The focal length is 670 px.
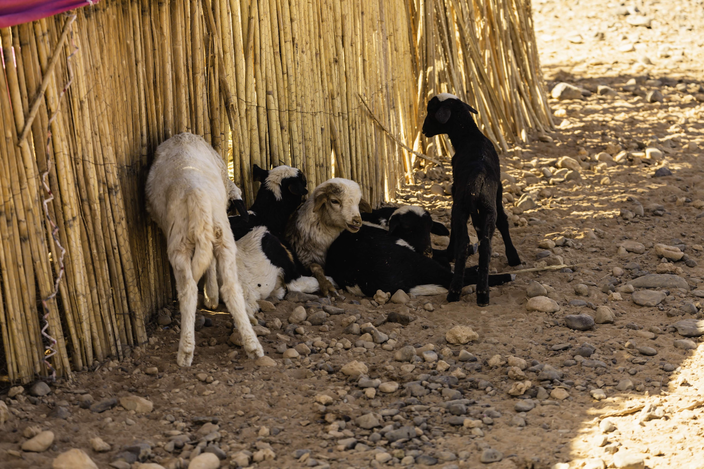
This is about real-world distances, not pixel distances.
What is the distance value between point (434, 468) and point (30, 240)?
2.39 metres

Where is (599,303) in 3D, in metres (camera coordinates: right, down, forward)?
(1.80, 0.50, 4.87)

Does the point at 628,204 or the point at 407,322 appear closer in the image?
the point at 407,322

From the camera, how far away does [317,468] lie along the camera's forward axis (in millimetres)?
2994

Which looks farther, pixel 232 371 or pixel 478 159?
pixel 478 159

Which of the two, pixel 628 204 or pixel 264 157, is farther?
pixel 628 204

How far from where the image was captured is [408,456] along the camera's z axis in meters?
3.09

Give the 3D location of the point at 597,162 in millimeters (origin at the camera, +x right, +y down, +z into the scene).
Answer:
(2877, -848, 7848)

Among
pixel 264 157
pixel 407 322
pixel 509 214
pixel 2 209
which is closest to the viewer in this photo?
pixel 2 209

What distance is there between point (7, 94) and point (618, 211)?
5469 millimetres

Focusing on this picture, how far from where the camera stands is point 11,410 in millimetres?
3406

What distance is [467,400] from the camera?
360 centimetres

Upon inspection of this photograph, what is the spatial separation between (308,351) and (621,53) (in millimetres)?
10257

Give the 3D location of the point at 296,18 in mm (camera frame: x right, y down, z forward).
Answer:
(-456, -1779, 5496)

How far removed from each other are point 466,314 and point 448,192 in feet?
8.74

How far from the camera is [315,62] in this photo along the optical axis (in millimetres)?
5789

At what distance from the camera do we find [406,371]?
13.0 feet

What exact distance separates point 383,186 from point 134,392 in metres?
3.82

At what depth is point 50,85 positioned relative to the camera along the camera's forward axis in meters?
3.54

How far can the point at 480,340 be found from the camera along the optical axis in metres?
4.36

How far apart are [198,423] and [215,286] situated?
3.71 feet

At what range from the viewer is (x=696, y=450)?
306 centimetres

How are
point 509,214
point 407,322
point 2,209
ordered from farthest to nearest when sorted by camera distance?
point 509,214
point 407,322
point 2,209
